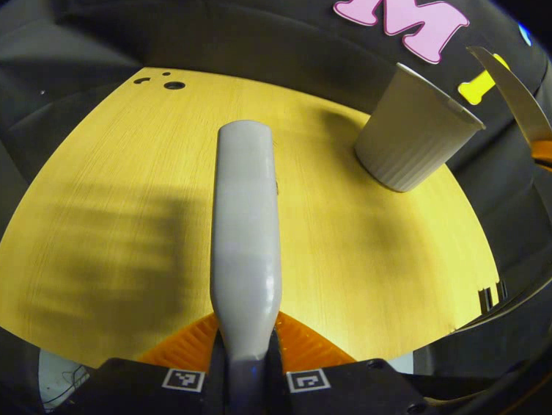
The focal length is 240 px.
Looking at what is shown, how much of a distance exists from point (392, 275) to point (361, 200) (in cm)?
16.1

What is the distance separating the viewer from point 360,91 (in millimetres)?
639

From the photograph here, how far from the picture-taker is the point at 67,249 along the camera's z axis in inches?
7.40

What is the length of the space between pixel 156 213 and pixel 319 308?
0.241m

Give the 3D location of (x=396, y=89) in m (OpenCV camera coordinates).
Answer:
(0.242, -0.251, 0.356)

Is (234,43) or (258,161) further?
(234,43)

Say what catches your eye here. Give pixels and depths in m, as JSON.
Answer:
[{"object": "wooden desktop", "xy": [108, 230], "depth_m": 0.226}, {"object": "broom", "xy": [246, 230], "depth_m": 0.112}, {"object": "ribbed garbage bin", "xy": [413, 139], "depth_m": 0.367}]

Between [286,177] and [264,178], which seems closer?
[264,178]

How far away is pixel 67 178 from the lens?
0.238m

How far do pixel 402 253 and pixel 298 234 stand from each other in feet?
0.664

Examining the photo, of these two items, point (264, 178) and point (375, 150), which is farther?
point (375, 150)

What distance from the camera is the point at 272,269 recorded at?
0.107m

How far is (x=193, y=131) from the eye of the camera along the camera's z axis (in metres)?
0.380

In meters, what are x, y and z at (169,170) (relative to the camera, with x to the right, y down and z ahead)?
(-0.152, -0.061, 0.310)

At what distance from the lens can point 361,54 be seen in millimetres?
501

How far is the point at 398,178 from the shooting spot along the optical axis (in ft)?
1.453

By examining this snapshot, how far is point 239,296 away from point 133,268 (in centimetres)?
18.0

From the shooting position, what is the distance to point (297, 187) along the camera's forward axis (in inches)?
14.68
